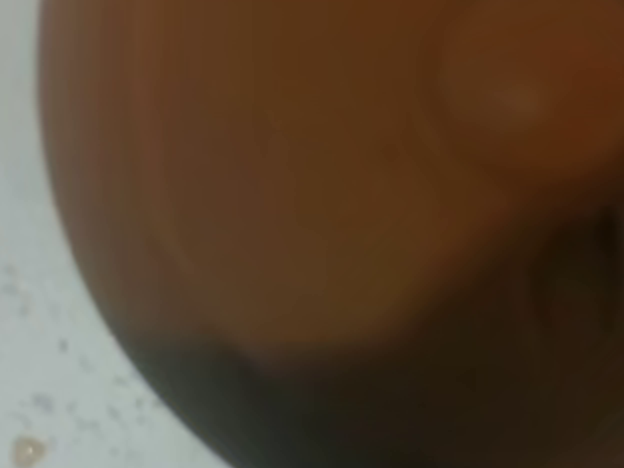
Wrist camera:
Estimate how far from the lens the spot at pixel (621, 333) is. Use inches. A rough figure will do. 6 inches
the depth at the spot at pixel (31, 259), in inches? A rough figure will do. 7 inches
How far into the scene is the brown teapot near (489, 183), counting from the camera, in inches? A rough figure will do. 6 inches
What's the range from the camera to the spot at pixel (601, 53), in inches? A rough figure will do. 6 inches
